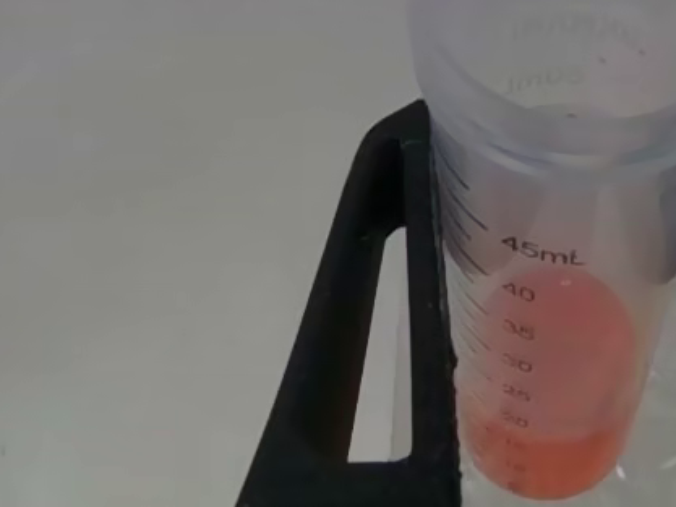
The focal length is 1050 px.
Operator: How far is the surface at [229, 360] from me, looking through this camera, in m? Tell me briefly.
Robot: It's about 0.310 m away.
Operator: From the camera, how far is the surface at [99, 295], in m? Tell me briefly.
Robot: That's 0.329 m.
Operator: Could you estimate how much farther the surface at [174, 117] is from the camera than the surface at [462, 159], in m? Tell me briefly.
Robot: Around 0.258 m deeper.
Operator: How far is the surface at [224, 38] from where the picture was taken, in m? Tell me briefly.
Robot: That's 0.383 m.
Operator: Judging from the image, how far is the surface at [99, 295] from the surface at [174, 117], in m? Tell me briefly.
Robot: Around 0.071 m.
